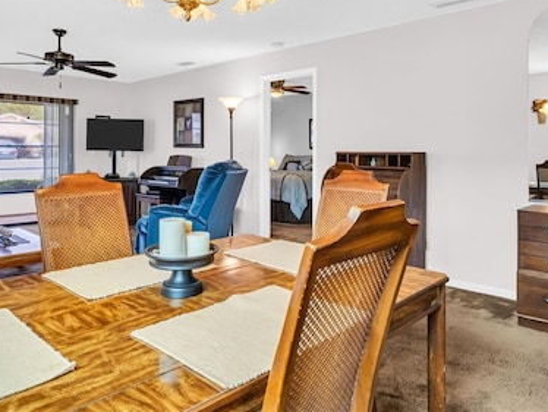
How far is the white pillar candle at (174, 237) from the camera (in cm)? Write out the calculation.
Edge pixels: (172, 217), (172, 258)
Physical size ≈ 12.9 cm
Apparent size = 258 − 217 = 41 px
Focal length ≈ 440 px
Distance = focal length × physical size / apparent size = 440 × 12.9 / 41 = 138.4 cm
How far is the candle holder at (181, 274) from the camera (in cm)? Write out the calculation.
Edge pixels: (144, 252), (217, 252)
Physical size ≈ 22.5 cm
Apparent size = 217 − 144 = 73 px
Distance = focal length × physical size / apparent size = 440 × 22.5 / 73 = 135.6 cm
